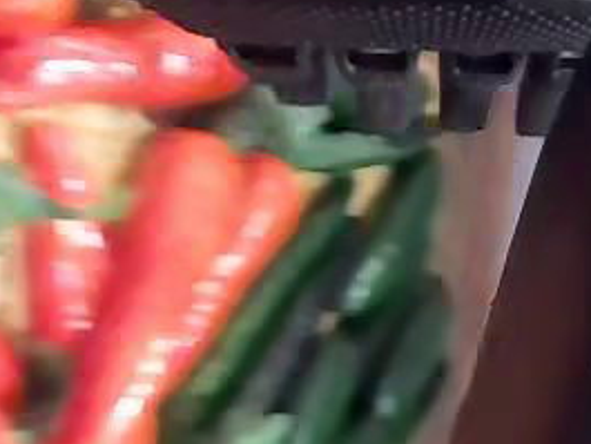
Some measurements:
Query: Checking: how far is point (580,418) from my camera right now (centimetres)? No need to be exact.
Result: 5
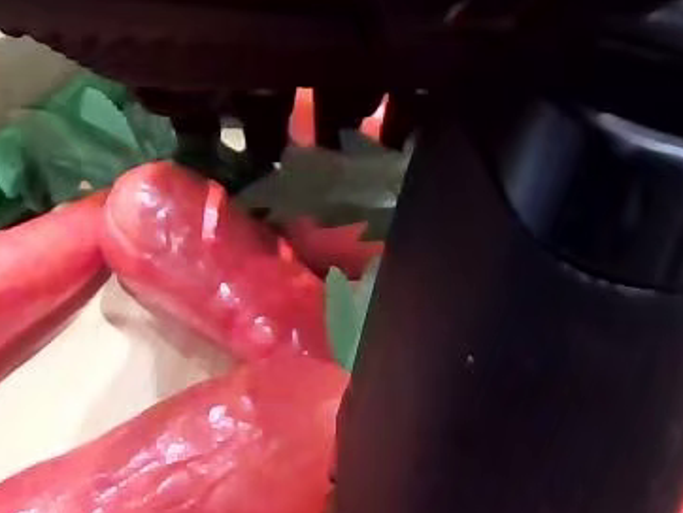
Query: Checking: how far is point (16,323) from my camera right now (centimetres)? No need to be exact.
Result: 14
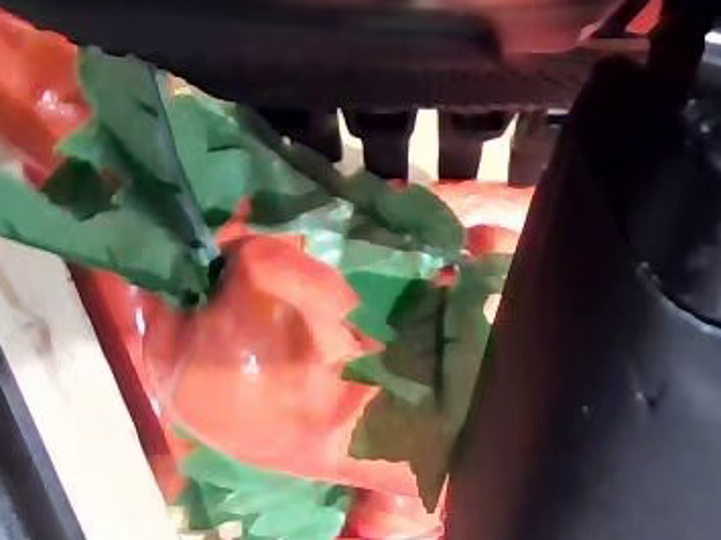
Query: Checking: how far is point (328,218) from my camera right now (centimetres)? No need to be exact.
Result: 12
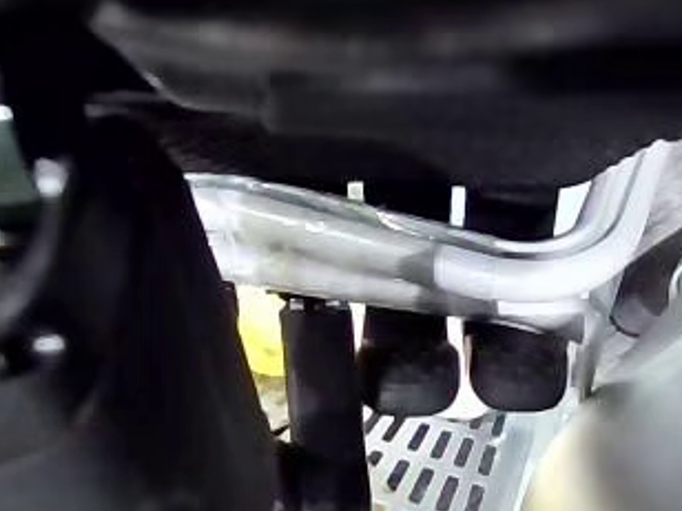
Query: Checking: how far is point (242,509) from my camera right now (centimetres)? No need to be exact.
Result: 6
